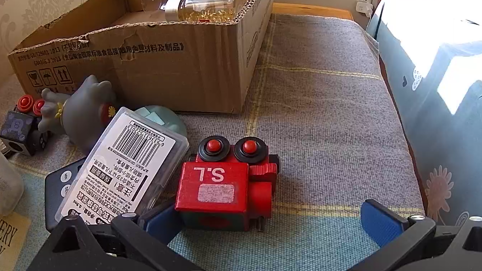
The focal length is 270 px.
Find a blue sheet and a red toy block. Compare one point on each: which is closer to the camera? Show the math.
Blue sheet: pixel (481, 126), depth ~ 44.0 cm
Red toy block: pixel (220, 190), depth ~ 12.8 cm
Depths: 12.8 < 44.0
Closer: red toy block
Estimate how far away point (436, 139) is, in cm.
61.5
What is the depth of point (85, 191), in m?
0.12
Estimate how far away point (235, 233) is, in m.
0.14
